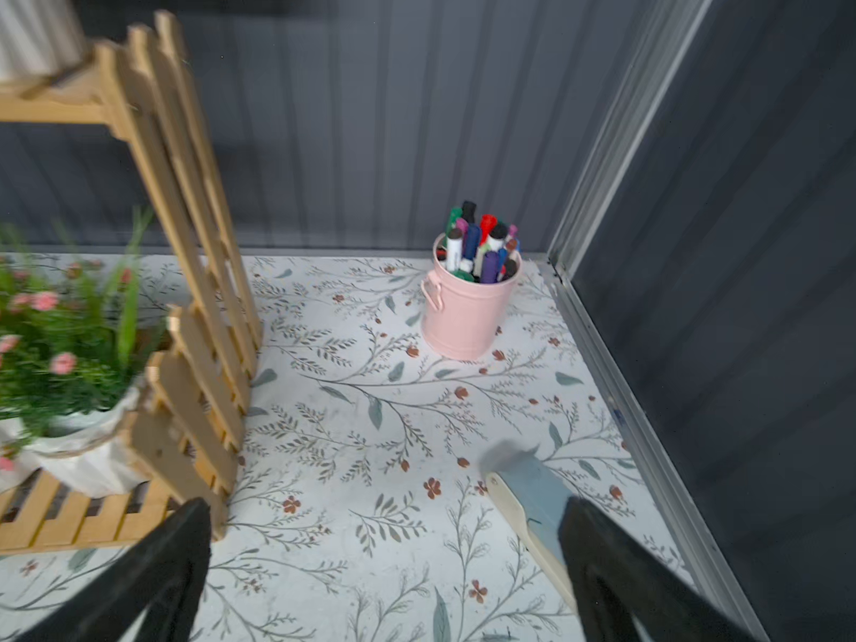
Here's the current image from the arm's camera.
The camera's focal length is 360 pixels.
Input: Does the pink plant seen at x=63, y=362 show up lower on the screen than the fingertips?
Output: No
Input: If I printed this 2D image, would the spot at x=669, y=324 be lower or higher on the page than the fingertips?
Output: Higher
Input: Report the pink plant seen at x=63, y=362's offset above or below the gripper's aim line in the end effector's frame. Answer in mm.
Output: 58mm down
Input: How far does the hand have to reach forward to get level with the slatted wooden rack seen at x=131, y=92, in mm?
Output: 153mm
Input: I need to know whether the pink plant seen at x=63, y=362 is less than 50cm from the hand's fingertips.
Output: Yes
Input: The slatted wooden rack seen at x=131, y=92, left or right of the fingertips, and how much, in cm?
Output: 14.0cm to the left
